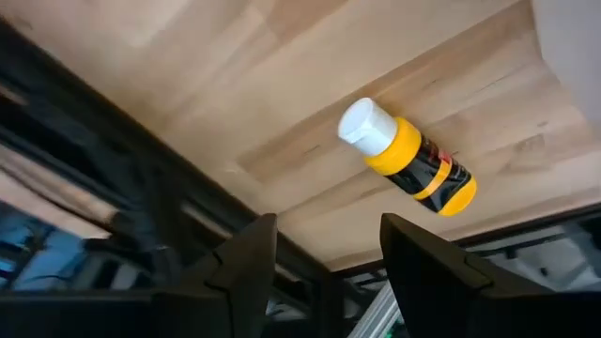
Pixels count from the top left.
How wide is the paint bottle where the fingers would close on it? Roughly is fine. 3 cm
